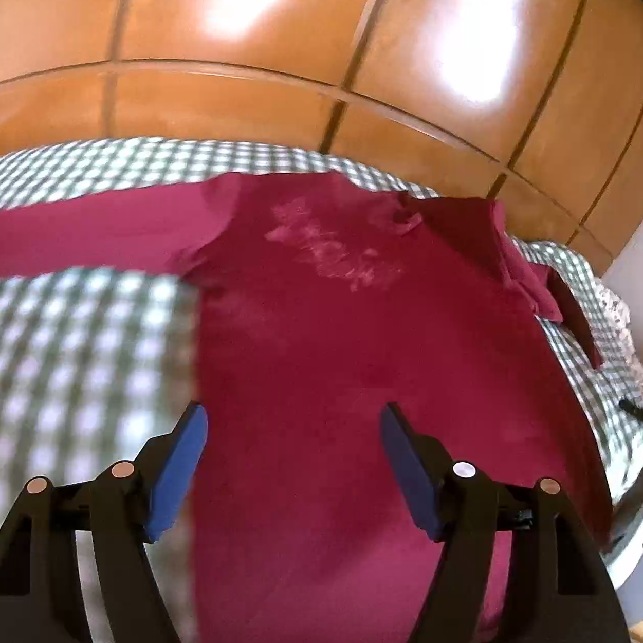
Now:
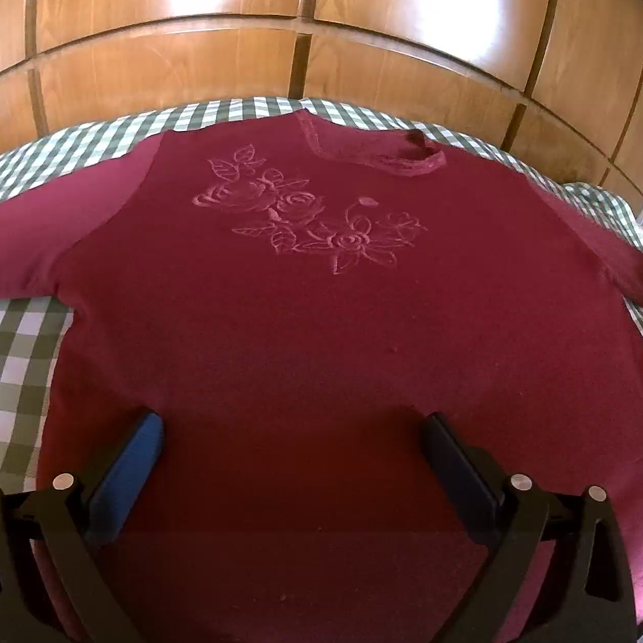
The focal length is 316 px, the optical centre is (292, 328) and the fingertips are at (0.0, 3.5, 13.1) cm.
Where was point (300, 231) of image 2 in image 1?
[332, 267]
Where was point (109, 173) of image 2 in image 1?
[192, 197]
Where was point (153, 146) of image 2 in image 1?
[236, 187]
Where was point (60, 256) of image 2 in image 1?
[182, 256]
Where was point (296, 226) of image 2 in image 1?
[330, 264]
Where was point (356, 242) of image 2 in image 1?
[363, 280]
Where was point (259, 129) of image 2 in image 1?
[304, 184]
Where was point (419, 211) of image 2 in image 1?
[400, 263]
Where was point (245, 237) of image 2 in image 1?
[300, 265]
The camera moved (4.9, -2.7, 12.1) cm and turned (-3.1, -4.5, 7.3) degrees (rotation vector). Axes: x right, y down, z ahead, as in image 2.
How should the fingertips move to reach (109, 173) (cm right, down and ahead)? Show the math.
Same point in image 1: (192, 197)
Lens distortion: too large to triangulate
Estimated depth ≈ 18.6 cm
Right of the camera ≈ -13.7 cm
Down from the camera ≈ -11.6 cm
Offset = (right, down, depth) − fingertips = (-13.7, -11.6, 18.6) − (0.0, 3.5, 13.1) = (-13.7, -15.1, 5.5) cm
Would closing now pinch that exact spot? no
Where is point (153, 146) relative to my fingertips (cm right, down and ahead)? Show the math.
Same point in image 1: (236, 187)
Lens distortion: too large to triangulate
Estimated depth ≈ 19.8 cm
Right of the camera ≈ -10.7 cm
Down from the camera ≈ -14.2 cm
Offset = (right, down, depth) − fingertips = (-10.7, -14.2, 19.8) − (0.0, 3.5, 13.1) = (-10.7, -17.7, 6.7) cm
Would closing now pinch that exact spot? no
